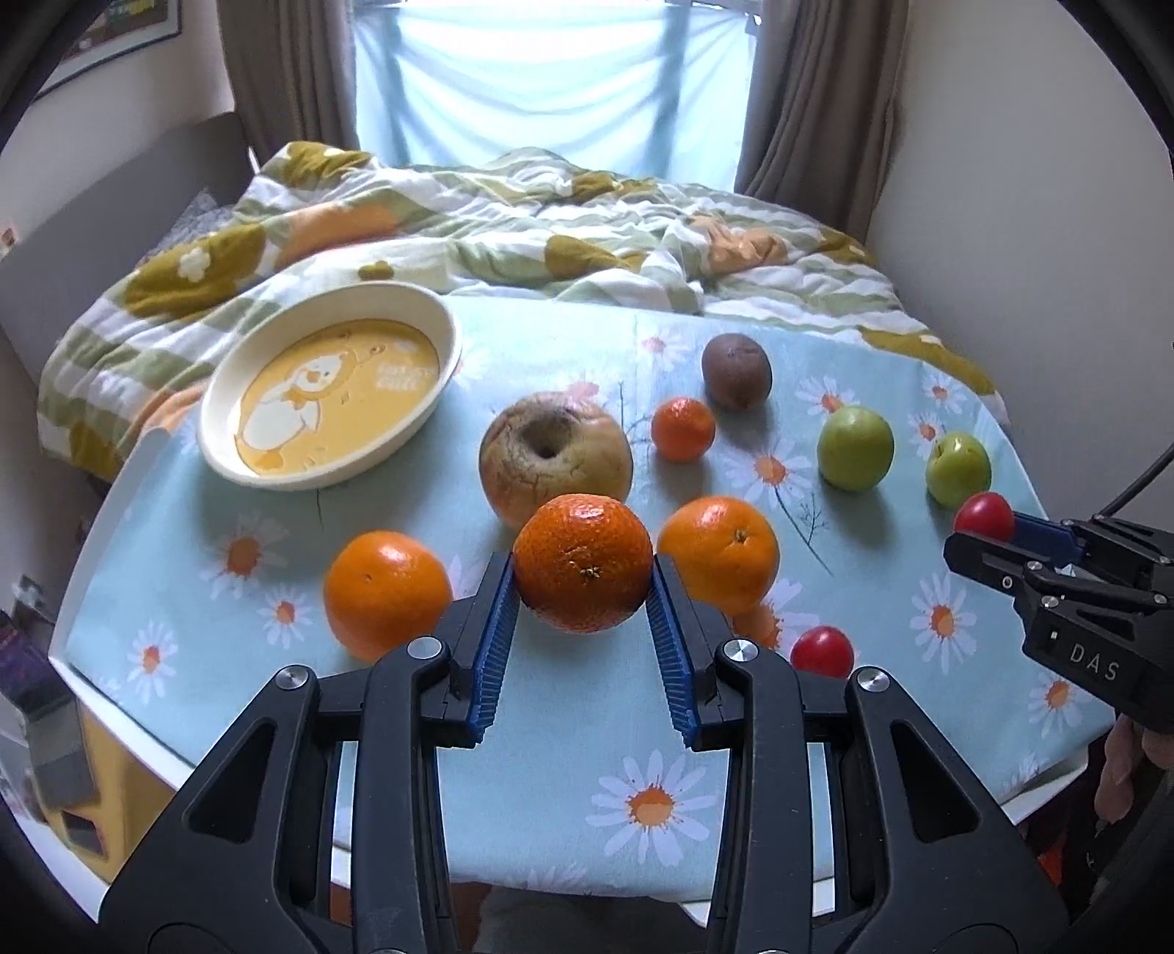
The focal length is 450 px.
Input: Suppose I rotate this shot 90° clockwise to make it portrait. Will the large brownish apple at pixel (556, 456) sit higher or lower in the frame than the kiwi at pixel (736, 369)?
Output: higher
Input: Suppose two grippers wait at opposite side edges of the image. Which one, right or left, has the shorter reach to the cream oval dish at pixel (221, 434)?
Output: left
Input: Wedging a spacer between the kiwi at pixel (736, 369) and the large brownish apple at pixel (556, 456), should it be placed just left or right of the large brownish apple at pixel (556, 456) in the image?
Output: right
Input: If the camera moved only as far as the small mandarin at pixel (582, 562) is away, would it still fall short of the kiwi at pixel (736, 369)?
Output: yes
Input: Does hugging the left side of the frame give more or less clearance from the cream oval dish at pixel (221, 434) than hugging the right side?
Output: less
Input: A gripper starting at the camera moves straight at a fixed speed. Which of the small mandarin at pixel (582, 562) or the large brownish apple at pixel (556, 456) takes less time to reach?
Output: the small mandarin
